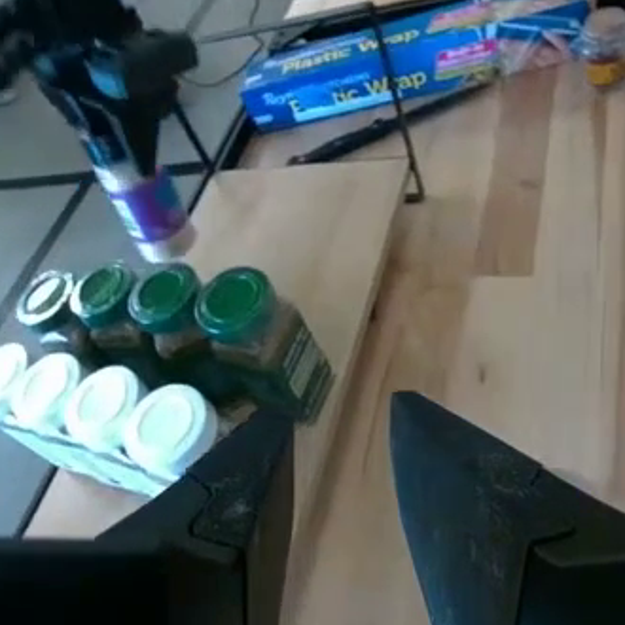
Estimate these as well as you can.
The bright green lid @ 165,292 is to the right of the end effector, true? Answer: no
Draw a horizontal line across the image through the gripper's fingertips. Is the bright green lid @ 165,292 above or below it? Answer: above
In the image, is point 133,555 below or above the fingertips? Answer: below
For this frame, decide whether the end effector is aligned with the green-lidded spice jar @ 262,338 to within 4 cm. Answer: no
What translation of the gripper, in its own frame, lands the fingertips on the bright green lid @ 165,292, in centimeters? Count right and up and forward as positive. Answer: [-7.7, -5.4, 23.8]
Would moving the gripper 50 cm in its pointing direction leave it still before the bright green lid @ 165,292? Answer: no
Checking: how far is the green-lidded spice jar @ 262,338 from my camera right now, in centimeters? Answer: 33.0
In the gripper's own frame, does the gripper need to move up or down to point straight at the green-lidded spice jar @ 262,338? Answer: down
